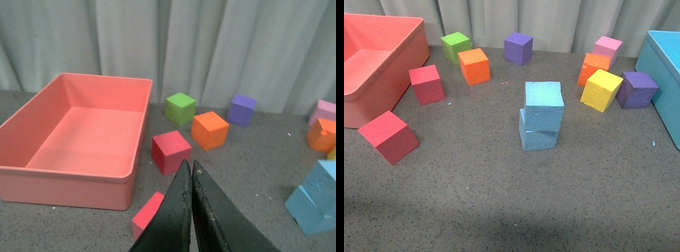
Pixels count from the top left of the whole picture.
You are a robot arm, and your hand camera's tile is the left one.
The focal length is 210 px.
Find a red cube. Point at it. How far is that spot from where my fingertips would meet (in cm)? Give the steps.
Where the fingertips would meet: pixel (188, 167), depth: about 10.2 cm
Red cube: pixel (146, 216), depth: about 29.1 cm
Forward = object depth - fingertip depth = 29.1 - 10.2 = 18.9 cm
Right of the fingertips: about -3.9 cm
Down from the fingertips: about 10.3 cm
Total distance = sqrt(forward^2 + right^2 + down^2) = sqrt(18.9^2 + (-3.9)^2 + 10.3^2) = 21.9 cm
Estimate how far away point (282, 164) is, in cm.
48.2
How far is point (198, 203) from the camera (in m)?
0.08
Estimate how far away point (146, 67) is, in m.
0.60
